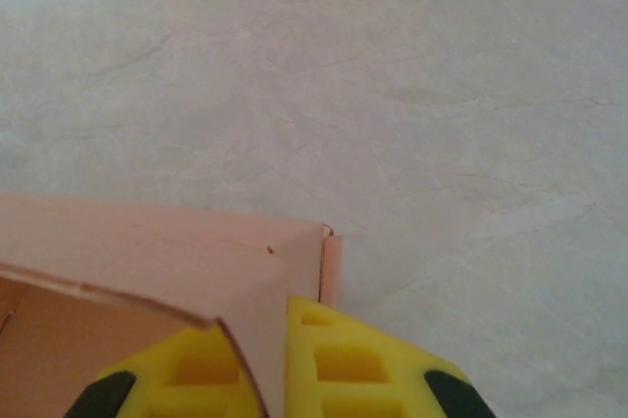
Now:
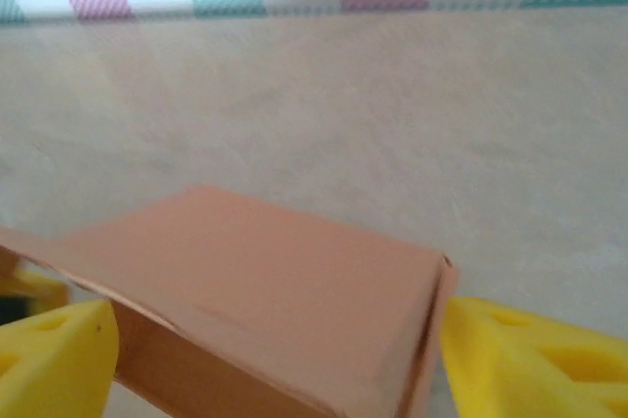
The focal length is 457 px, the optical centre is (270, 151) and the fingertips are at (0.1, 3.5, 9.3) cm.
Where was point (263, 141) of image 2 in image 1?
[142, 112]
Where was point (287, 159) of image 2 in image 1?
[174, 132]
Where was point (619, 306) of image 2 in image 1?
[570, 268]
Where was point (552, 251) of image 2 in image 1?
[492, 211]
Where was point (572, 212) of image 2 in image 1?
[509, 160]
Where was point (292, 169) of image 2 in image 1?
[181, 145]
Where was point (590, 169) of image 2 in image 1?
[522, 106]
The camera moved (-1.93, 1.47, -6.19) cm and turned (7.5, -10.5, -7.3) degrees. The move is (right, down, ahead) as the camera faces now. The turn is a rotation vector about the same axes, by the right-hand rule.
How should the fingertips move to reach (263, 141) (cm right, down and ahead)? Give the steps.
Match in image 1: (142, 112)
Lens distortion: small
Corrected for the turn = (142, 112) rotated by (-7.5, 10.5, 7.3) degrees = (231, 162)
Disparity in x = 231 - 263 = -32 px
Pixels from centre = 231 - 270 = -39 px
Depth = (focal length · move right - pixels from centre · move ahead) / disparity = (457 · (-1.93) - (-39) · (-6.19)) / (-32) = (-882.01 - 241.41) / (-32) = -1123.42 / (-32) = 35.1 cm
Right of the camera = (x - centre x) · depth / focal length = (263 - 270) · 35.1 / 457 = -0.5 cm
Down from the camera = (y - centre y) · depth / focal length = (141 - 151) · 35.1 / 457 = -0.8 cm
From the fingertips = (right, down, depth) - fingertips = (-0.5, -0.8, 35.1) - (0.1, 3.5, 9.3) = (-0.6, -4.3, 25.8) cm
Between the fingers? no
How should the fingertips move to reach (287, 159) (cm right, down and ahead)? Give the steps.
Match in image 1: (174, 132)
Lens distortion: small
Corrected for the turn = (174, 132) rotated by (-7.5, 10.5, 7.3) degrees = (258, 185)
Disparity in x = 258 - 287 = -29 px
Pixels from centre = 258 - 270 = -12 px
Depth = (focal length · move right - pixels from centre · move ahead) / disparity = (457 · (-1.93) - (-12) · (-6.19)) / (-29) = (-882.01 - 74.28) / (-29) = -956.29 / (-29) = 33.0 cm
Right of the camera = (x - centre x) · depth / focal length = (287 - 270) · 33.0 / 457 = 1.2 cm
Down from the camera = (y - centre y) · depth / focal length = (159 - 151) · 33.0 / 457 = 0.6 cm
From the fingertips = (right, down, depth) - fingertips = (1.2, 0.6, 33.0) - (0.1, 3.5, 9.3) = (1.1, -2.9, 23.7) cm
Between the fingers? no
